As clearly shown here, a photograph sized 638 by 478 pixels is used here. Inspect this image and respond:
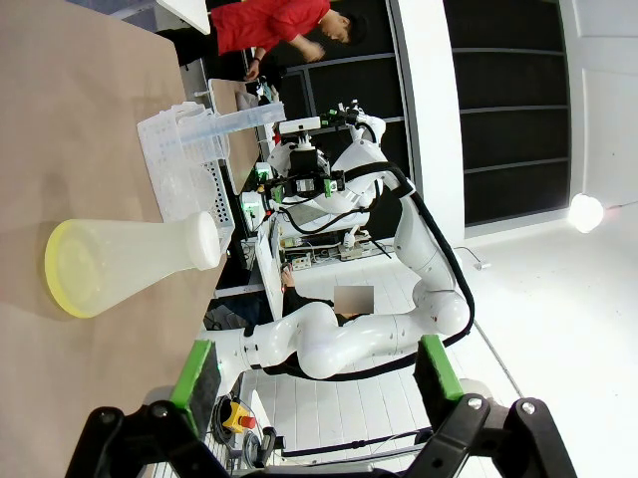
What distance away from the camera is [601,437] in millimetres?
1884

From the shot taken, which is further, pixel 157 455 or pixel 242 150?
pixel 242 150

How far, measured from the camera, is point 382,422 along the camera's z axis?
2666 mm

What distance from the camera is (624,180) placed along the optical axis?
345.9 cm

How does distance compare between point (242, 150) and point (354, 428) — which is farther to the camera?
point (354, 428)

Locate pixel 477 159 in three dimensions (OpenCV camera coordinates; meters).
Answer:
(2.201, -1.175, 4.569)

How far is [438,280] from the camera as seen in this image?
84.7 centimetres

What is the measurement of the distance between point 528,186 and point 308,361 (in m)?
5.260

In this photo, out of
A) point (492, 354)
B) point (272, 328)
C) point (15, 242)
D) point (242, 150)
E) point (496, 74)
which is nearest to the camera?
point (15, 242)

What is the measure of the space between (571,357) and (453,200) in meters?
2.659

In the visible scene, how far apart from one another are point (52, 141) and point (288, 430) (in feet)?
9.703

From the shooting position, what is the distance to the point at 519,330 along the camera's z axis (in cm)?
317.2

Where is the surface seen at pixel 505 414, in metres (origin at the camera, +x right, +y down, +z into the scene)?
(0.060, 0.054, 0.095)

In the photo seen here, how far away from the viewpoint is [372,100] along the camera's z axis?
14.031ft

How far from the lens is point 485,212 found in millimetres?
4941

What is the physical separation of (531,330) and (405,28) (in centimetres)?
362.1

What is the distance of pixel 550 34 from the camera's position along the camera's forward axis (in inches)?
147.76

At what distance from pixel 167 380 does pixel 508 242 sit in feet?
16.573

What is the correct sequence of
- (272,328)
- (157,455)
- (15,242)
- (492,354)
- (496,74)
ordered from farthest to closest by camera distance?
(496,74)
(492,354)
(272,328)
(15,242)
(157,455)

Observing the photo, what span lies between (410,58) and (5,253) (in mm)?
4440

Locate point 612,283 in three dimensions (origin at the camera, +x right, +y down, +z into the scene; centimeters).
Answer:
(357.3, 46.6, 331.7)

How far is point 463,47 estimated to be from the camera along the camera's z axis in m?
3.873

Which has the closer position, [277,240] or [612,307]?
[277,240]
